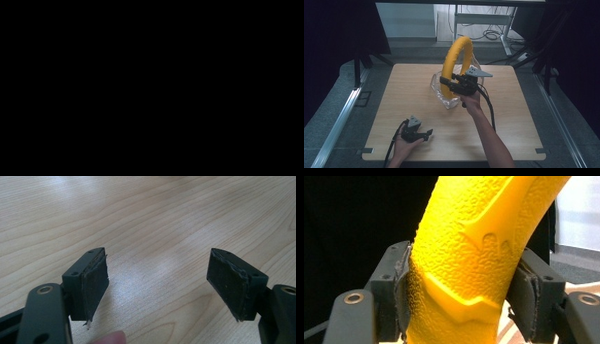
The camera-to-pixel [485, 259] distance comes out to seventy-two millimetres.
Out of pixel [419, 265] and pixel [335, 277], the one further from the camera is pixel [335, 277].
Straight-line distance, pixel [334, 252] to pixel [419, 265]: one thousand one hundred fifty-six millimetres.
